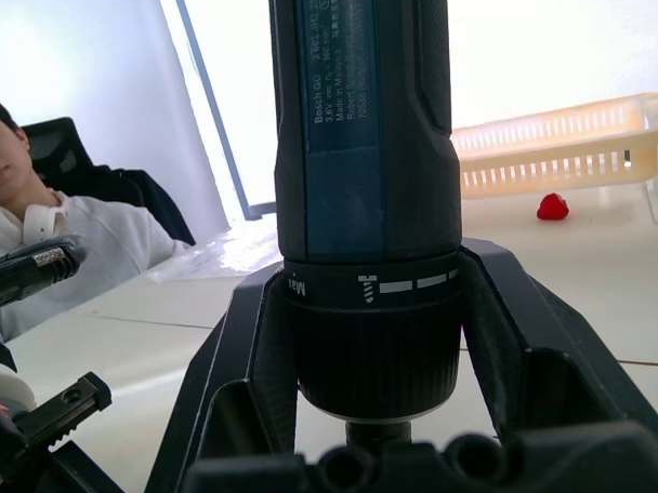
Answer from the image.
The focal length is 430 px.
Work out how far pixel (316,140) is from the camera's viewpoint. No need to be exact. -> 7 cm
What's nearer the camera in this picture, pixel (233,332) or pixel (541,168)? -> pixel (233,332)
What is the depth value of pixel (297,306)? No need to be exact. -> 8 cm
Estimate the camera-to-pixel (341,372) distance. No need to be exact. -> 8 cm
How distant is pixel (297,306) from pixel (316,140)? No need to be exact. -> 3 cm
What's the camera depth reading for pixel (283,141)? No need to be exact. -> 8 cm
